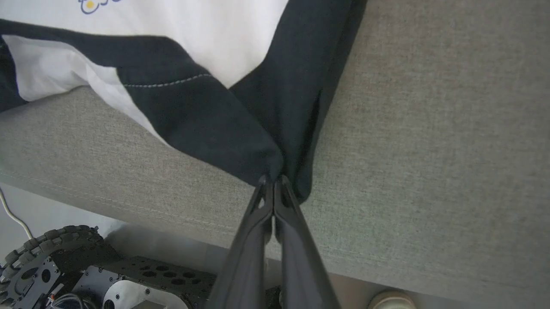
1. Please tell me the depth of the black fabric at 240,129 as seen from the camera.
11.7 centimeters
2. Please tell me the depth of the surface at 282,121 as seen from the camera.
11.5 centimeters
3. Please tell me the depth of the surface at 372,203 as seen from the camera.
12.3 centimeters
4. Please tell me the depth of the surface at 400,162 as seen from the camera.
11.8 centimeters
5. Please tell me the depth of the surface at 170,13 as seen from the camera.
13.2 centimeters
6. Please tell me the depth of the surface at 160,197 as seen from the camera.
15.1 centimeters
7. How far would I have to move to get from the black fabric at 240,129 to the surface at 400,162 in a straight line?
9.1 centimeters
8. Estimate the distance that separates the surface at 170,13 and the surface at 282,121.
10.2 centimeters
